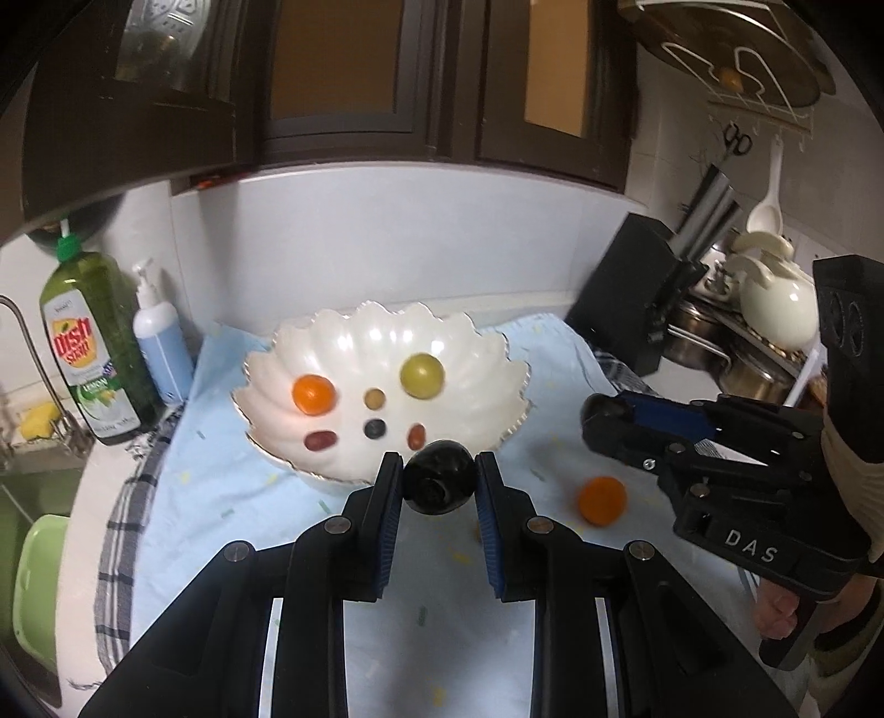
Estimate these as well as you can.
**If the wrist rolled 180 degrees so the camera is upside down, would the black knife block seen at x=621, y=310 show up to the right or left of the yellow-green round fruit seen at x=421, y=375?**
left

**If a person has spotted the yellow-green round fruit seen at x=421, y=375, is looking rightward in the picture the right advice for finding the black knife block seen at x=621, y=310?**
yes

